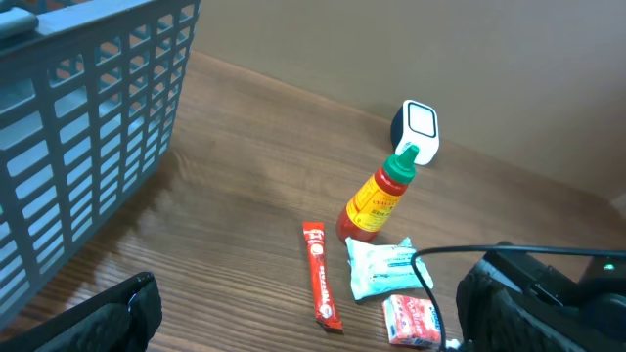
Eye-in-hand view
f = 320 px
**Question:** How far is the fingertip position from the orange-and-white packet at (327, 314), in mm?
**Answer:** 315 mm

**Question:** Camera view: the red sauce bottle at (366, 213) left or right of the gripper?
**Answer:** right

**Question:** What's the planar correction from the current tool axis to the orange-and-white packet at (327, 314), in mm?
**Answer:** right: 17 mm, then down: 244 mm

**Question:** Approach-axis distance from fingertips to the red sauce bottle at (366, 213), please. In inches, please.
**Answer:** 11.8 in

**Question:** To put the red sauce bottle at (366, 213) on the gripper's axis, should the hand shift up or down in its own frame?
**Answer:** down

